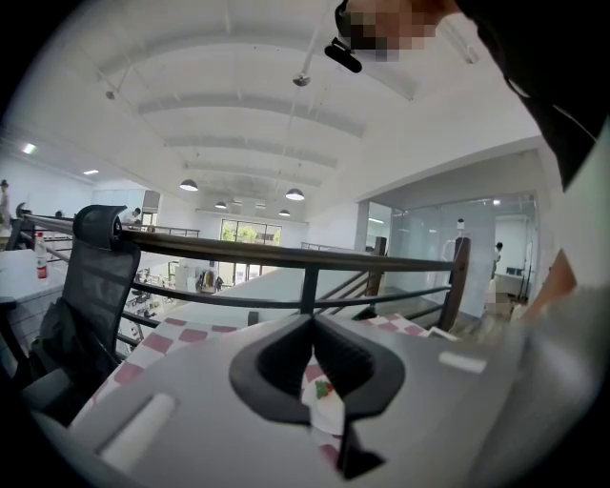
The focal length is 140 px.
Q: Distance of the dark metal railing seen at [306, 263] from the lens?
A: 0.57m
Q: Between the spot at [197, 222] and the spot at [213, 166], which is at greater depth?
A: The spot at [197, 222]
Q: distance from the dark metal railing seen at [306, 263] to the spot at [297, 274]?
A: 1.53m
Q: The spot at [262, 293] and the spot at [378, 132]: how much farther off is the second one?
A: 0.44m
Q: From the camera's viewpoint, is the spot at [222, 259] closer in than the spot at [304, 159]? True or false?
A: True
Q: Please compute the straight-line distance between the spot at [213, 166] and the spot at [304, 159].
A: 3.03m
